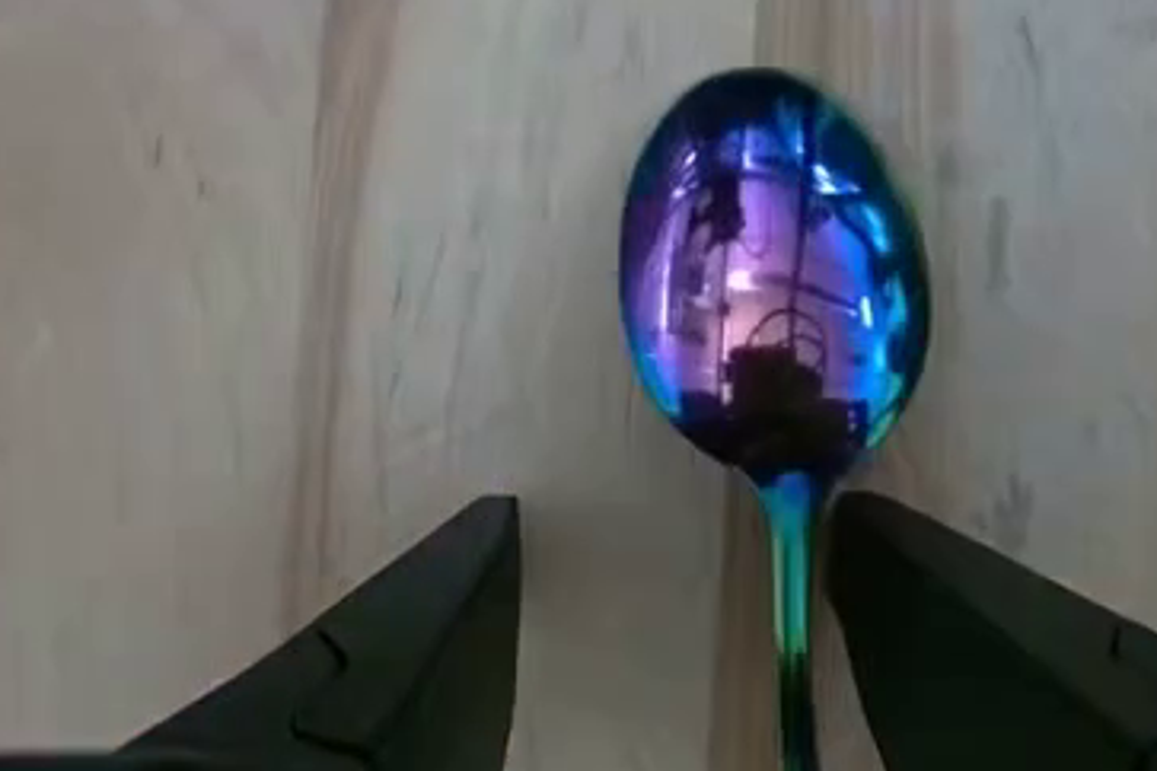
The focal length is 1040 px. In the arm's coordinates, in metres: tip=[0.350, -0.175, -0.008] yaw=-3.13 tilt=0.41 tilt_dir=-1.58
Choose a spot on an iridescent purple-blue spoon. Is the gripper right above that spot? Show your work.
Iridescent purple-blue spoon: at (776, 288)
Spot straight below the gripper: (671, 525)
Error right in the image ~ 0.008 m
Error up in the image ~ 0.023 m
Image right, in the arm's axes = (cos(yaw), sin(yaw)) = (cos(-3.13), sin(-3.13)) = (-1.000, -0.012)
Image up, in the arm's axes = (-sin(yaw), cos(yaw)) = (0.012, -1.000)
Move = error right * image right + error up * image up = 0.008 * (-1.000, -0.012) + 0.023 * (0.012, -1.000) = (-0.008, -0.023) m
Goal = tip + move = (0.350, -0.175) + (-0.008, -0.023) = (0.342, -0.198) m
Distance to move = sqrt((-0.008)**2 + (-0.023)**2) = 0.024 m
Lined up (within 0.02 m)? 0.024 >= 0.02, so no
